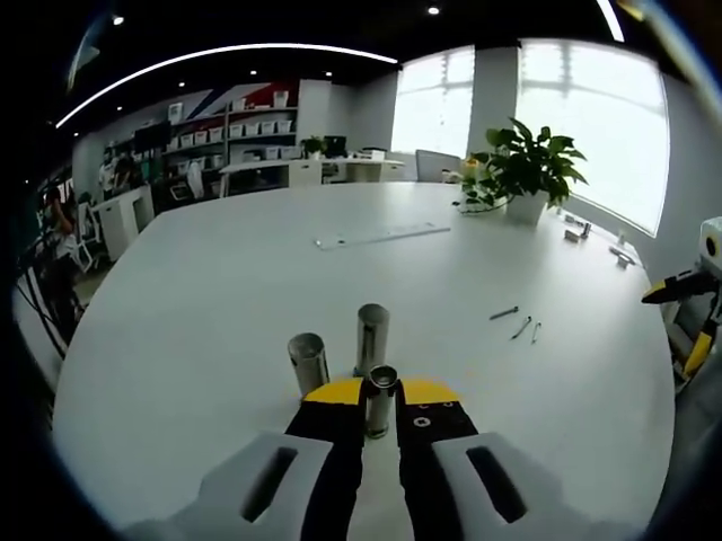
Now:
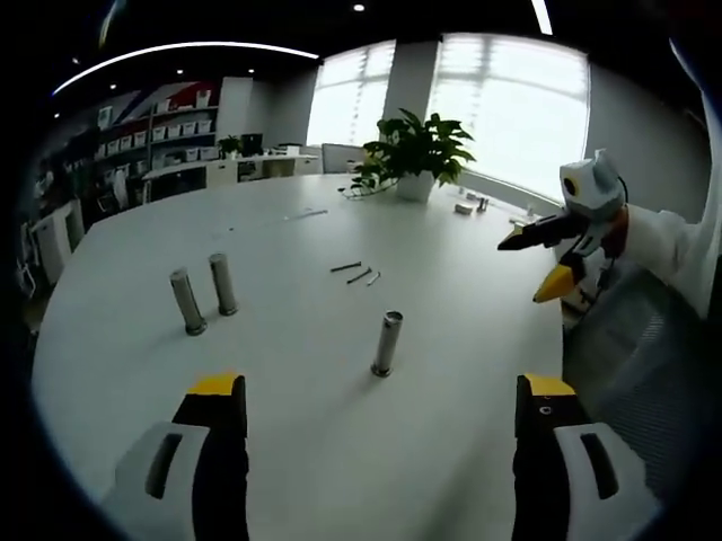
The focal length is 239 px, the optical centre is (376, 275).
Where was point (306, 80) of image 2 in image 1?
[386, 85]
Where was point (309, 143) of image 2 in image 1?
[394, 149]
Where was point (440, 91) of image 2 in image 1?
[526, 100]
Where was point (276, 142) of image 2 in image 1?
[360, 146]
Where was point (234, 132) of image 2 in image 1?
[316, 133]
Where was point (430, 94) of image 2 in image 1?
[517, 102]
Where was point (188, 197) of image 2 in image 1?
[276, 195]
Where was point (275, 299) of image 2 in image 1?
[434, 361]
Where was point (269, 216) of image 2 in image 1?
[384, 229]
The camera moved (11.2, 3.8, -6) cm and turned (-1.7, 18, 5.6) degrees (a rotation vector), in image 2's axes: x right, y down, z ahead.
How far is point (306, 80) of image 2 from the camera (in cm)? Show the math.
Match in image 1: (386, 85)
Lens distortion: too large to triangulate
Estimated depth ≈ 327.4 cm
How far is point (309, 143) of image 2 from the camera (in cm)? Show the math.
Match in image 1: (394, 149)
Lens distortion: too large to triangulate
Estimated depth ≈ 368.7 cm
